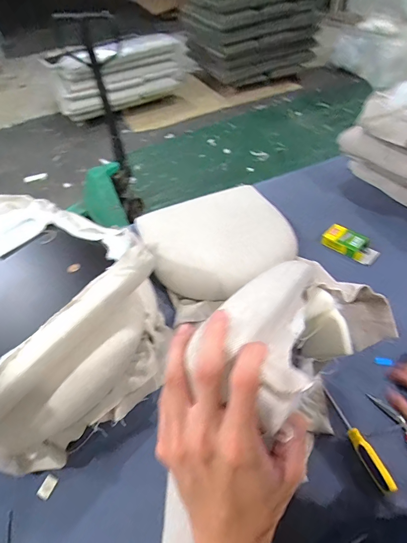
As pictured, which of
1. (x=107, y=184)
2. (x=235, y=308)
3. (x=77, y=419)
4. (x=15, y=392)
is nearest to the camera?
(x=235, y=308)

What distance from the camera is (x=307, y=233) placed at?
125.5cm

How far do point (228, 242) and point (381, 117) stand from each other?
568 millimetres

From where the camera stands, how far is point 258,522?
219 millimetres

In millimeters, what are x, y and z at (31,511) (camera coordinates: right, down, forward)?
(-332, 463, 628)

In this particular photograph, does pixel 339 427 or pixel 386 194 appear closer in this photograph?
pixel 339 427

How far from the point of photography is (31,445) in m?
0.597

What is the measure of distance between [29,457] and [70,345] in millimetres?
234

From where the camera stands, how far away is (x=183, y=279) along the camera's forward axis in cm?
91.4

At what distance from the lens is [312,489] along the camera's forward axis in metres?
0.610

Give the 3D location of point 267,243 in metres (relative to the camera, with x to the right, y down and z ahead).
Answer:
(0.182, -0.081, 0.930)

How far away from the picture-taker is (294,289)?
14.55 inches

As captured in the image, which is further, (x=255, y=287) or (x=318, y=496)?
(x=318, y=496)

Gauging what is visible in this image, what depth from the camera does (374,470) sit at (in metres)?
0.606

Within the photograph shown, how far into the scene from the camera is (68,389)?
580mm

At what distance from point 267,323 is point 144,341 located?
1.491 feet

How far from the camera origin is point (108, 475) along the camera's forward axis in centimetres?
69.5

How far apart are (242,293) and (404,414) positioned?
1.262 feet

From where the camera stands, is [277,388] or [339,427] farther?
[339,427]

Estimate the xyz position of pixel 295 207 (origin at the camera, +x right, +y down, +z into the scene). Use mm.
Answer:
(349, -242, 1240)

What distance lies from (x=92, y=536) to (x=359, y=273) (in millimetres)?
920

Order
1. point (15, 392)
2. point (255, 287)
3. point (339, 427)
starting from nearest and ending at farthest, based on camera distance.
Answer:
point (255, 287), point (15, 392), point (339, 427)

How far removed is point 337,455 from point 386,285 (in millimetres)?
503
